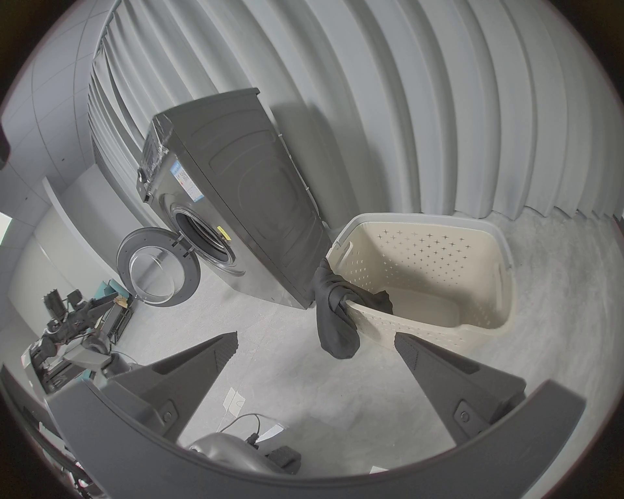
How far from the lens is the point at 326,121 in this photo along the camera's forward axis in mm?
595

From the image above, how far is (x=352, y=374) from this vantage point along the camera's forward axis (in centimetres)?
47.0

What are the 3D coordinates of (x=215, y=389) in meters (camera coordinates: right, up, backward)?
(-0.459, -0.667, -0.584)

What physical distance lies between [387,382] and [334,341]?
0.279 metres

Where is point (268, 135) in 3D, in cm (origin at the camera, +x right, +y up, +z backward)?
(-15.5, 40.2, -51.9)

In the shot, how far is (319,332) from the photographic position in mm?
376

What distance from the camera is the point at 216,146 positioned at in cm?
36.5

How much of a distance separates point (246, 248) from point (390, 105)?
2.316 ft

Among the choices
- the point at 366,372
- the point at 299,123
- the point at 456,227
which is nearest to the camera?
the point at 456,227

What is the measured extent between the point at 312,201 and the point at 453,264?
0.630 metres

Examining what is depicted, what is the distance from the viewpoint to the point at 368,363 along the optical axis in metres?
0.477

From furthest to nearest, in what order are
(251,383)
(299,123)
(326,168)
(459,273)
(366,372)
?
(326,168) > (299,123) > (251,383) > (366,372) > (459,273)

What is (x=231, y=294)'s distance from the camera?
1.042m

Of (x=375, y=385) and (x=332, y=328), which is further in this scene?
(x=375, y=385)

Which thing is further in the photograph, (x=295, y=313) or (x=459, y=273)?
(x=295, y=313)

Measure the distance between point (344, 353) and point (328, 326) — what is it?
0.347ft

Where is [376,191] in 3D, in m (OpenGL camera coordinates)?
(0.331, 0.297, -0.822)

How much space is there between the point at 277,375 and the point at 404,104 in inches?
45.75

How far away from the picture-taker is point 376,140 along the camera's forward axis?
0.630 metres

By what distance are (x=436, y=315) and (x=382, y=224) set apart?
37.1 cm

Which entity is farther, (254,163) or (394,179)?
(394,179)

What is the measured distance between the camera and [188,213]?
47.4 cm

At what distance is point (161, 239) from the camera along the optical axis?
621mm
